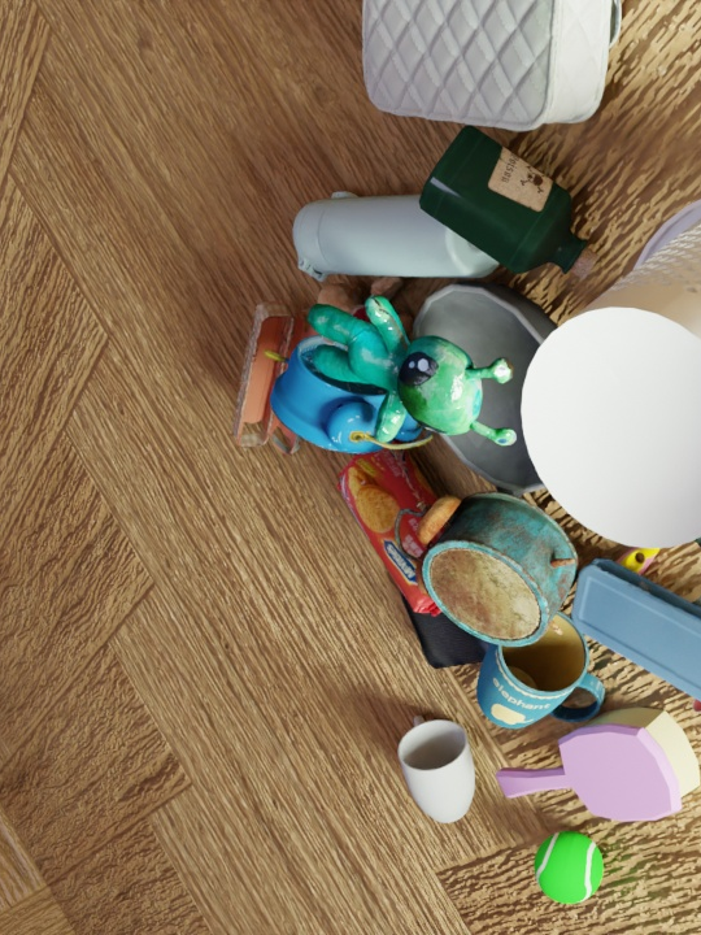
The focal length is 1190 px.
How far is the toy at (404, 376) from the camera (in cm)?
94.5
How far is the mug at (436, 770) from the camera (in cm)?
123.3
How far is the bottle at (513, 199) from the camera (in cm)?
85.9
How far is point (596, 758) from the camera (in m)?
1.042
